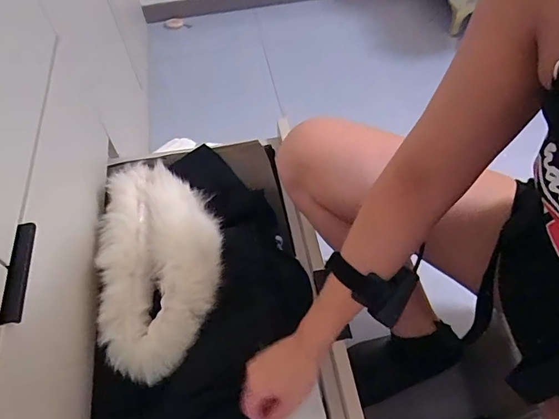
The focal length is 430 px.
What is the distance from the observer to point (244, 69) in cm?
152.1

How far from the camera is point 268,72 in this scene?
62.04 inches

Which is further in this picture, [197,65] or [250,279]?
[197,65]

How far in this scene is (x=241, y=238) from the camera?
0.686m

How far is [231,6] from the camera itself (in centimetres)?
145.8

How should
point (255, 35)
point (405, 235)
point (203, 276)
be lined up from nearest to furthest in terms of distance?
point (405, 235) < point (203, 276) < point (255, 35)

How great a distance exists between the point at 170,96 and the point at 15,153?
44.0 cm

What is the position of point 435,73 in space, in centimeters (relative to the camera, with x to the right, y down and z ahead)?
(56.1, -48.9, 155.4)

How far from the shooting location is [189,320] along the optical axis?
547mm

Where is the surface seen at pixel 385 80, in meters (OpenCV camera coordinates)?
(0.391, -0.475, 1.593)

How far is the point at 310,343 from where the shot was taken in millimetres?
488

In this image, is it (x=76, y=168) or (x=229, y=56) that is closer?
(x=76, y=168)

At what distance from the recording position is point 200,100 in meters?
1.408

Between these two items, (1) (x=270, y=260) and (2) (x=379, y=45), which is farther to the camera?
(2) (x=379, y=45)

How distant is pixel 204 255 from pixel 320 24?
3.932 ft

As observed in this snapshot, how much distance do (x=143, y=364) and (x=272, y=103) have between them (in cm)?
125.6

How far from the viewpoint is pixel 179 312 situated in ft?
1.793

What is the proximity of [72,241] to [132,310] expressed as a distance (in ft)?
0.843

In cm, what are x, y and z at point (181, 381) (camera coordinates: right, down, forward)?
(-12.7, 22.4, 56.3)

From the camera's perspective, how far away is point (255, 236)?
690 mm

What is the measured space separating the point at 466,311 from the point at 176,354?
1.904 ft

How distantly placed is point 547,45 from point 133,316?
19.90 inches

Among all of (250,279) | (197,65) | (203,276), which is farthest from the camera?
(197,65)
